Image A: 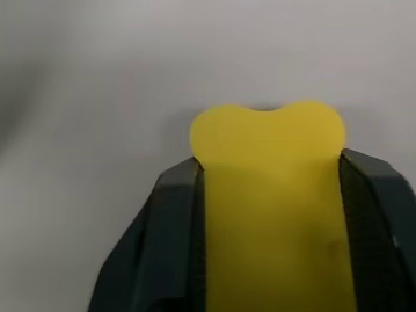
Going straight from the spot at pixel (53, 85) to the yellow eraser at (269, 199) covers 6.2 cm.
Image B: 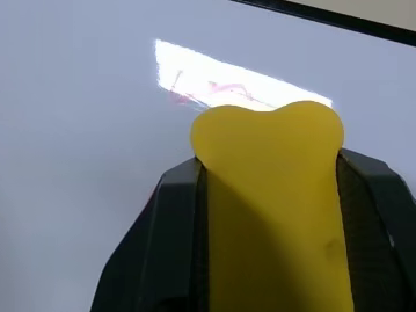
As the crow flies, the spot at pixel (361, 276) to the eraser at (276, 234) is 1.9 cm.
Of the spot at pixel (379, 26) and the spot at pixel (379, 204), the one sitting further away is the spot at pixel (379, 26).
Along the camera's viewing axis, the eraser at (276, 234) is 9.5 cm out.
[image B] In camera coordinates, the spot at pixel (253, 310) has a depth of 9.3 cm.
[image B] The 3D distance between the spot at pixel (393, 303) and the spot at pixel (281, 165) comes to 3.8 cm.
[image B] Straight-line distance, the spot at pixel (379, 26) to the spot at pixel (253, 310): 9.9 cm.
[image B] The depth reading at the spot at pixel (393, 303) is 6.7 cm.
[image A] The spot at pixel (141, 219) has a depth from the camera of 7.5 cm.
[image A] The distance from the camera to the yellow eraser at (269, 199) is 9.2 cm.
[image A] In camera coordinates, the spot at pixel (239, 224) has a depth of 9.2 cm.
